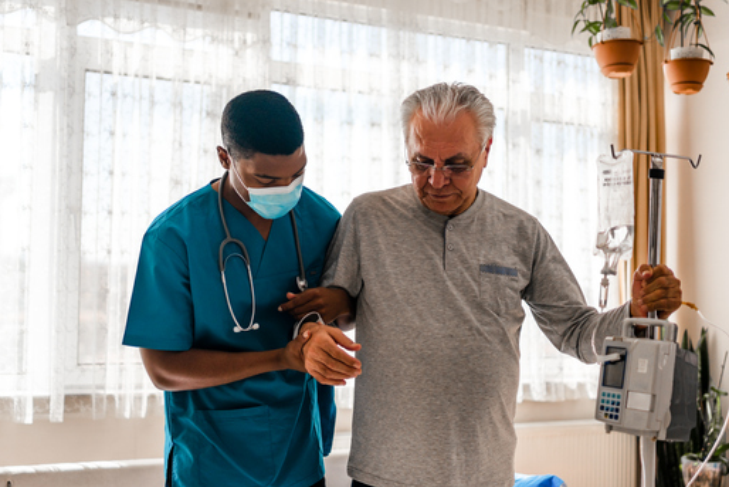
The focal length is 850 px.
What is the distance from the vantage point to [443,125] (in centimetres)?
157

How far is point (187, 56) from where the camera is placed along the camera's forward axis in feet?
10.9

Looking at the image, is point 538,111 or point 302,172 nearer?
point 302,172

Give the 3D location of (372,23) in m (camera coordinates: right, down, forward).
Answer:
(0.03, -0.95, 3.70)

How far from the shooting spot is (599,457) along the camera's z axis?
4.12 m

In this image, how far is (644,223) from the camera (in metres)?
4.28

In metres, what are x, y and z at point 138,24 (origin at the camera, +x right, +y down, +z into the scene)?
(-0.87, -0.84, 3.25)

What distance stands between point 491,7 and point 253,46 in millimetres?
1216

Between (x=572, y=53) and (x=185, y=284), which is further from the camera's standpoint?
(x=572, y=53)

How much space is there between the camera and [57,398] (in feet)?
10.0

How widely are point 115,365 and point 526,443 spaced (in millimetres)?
1907

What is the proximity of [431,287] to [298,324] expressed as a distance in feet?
0.84

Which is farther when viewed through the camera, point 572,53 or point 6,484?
point 572,53

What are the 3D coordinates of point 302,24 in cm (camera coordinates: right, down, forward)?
(-26, -91, 356)

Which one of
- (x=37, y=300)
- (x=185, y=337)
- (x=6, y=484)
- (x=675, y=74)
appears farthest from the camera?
(x=675, y=74)

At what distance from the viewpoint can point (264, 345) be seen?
1.57 m

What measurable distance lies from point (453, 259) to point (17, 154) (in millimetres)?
2087

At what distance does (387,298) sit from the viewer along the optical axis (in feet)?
5.16

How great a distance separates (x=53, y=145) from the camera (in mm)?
3105

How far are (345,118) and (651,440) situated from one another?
2566 millimetres

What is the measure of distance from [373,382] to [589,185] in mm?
2911

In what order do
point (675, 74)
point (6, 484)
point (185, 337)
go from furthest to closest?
point (675, 74) > point (6, 484) > point (185, 337)

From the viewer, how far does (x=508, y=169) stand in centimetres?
399
